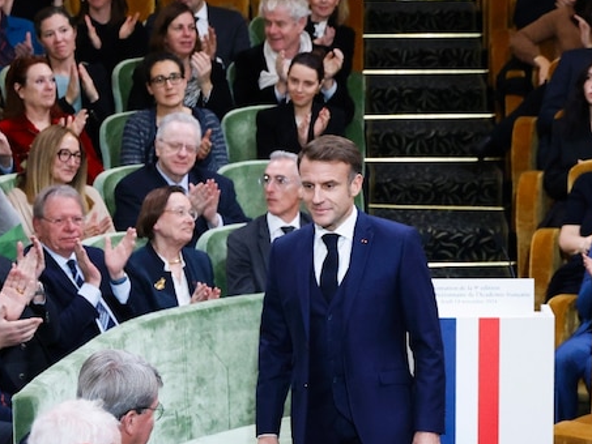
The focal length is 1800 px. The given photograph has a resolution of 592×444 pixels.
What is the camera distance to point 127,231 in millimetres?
5594

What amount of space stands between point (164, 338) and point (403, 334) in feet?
2.93

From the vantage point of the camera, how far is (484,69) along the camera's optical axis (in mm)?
9719

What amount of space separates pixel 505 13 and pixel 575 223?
9.40 ft

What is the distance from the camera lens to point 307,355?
4508 millimetres

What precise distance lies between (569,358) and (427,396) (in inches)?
61.3

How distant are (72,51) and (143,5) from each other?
1283 millimetres

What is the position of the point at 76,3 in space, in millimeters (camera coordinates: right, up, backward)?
(-1073, 1070, -8893)

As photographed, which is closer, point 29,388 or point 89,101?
point 29,388

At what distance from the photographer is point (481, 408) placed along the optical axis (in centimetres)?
476

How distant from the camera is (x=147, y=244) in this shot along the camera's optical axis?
566cm

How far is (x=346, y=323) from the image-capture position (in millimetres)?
4457

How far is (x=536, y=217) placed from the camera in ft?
23.8

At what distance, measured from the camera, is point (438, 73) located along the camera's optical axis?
9.71m

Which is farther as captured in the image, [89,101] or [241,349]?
[89,101]

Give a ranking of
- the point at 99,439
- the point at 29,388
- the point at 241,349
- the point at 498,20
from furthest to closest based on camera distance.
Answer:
the point at 498,20 → the point at 241,349 → the point at 29,388 → the point at 99,439

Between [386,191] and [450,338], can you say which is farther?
[386,191]

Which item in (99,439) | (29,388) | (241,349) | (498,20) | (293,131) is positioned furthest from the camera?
(498,20)

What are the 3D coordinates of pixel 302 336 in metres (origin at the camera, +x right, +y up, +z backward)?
(0.02, -0.29, -4.51)

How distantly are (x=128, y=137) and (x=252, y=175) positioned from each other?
514 mm

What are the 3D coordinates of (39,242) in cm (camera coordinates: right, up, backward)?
(-77, -6, -542)

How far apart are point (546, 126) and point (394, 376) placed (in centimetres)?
323

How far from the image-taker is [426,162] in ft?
29.7
